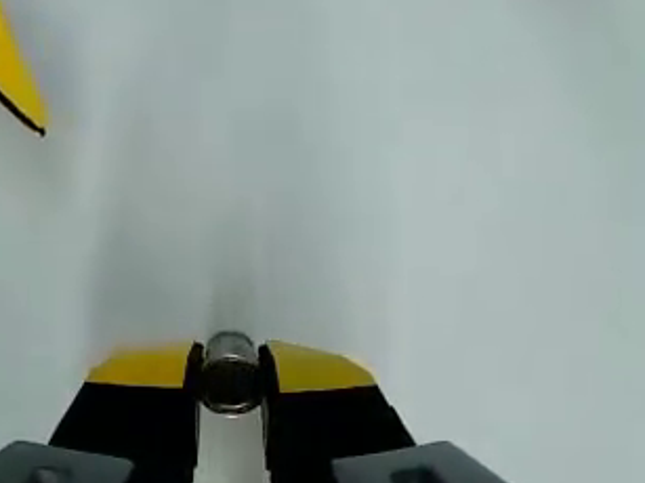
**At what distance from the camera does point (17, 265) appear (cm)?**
13.6 centimetres

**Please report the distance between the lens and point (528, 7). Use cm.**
22.0 centimetres

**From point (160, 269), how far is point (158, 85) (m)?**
0.075 metres

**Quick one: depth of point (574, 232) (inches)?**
7.9 inches

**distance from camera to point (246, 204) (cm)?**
16.2 centimetres

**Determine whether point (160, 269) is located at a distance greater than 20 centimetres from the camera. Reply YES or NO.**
NO

